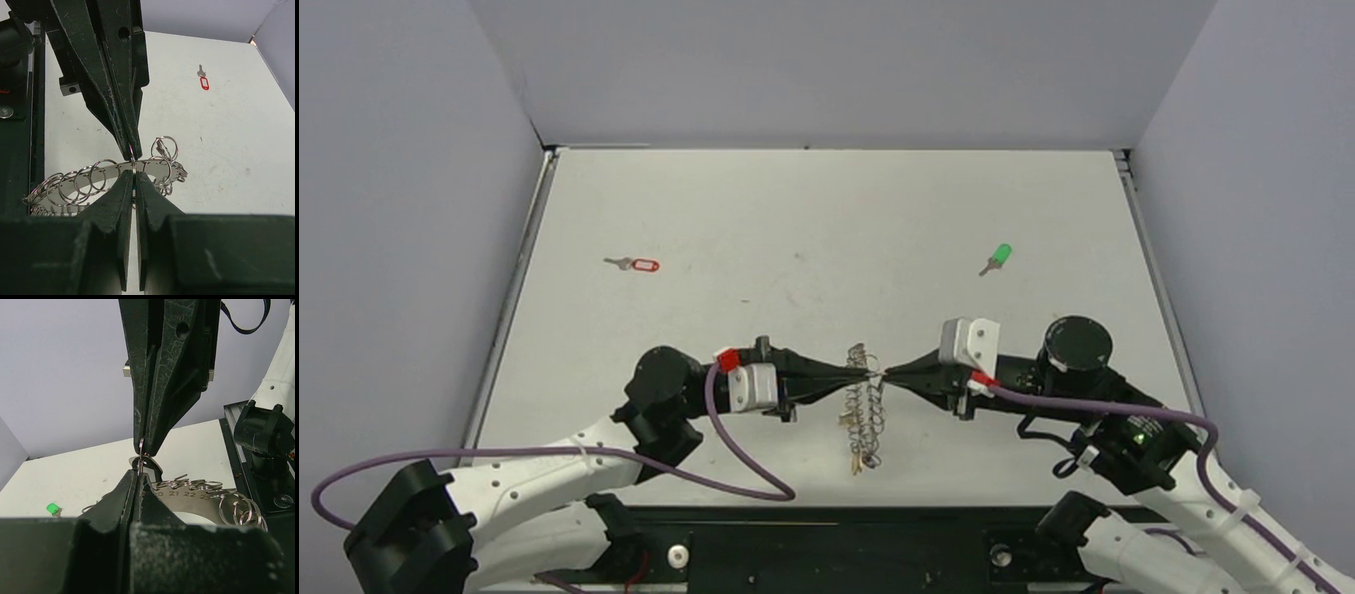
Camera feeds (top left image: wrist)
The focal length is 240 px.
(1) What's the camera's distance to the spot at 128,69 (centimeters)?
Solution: Roughly 15.7 centimetres
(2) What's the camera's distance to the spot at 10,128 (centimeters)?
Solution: Roughly 44.7 centimetres
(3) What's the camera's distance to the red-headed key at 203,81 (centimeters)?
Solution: Roughly 68.6 centimetres
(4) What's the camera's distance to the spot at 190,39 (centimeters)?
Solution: Roughly 77.6 centimetres
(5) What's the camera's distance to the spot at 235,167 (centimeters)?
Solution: Roughly 56.1 centimetres
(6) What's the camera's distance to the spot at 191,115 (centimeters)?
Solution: Roughly 60.5 centimetres
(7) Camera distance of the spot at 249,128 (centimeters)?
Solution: Roughly 64.1 centimetres
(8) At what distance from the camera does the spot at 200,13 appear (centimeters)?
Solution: Roughly 76.8 centimetres
